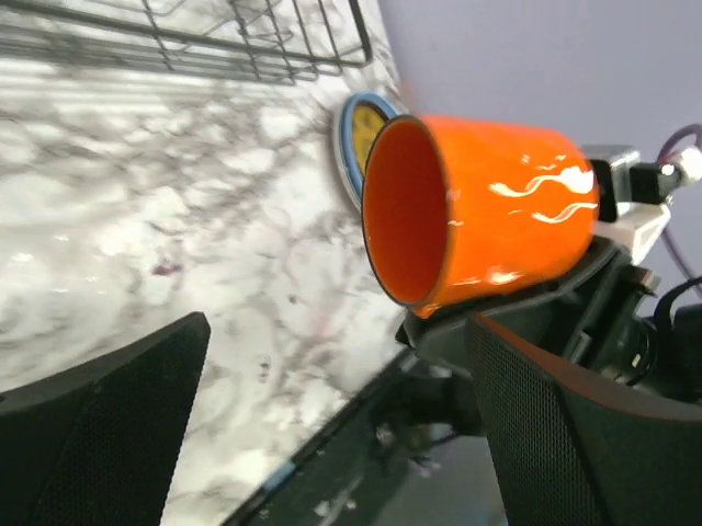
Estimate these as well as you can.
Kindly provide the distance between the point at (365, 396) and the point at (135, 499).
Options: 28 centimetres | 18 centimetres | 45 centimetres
45 centimetres
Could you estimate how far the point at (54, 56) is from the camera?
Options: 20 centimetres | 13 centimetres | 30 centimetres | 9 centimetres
30 centimetres
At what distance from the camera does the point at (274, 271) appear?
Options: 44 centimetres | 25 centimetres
44 centimetres
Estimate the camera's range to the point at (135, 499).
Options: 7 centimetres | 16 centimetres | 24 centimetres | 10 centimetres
10 centimetres
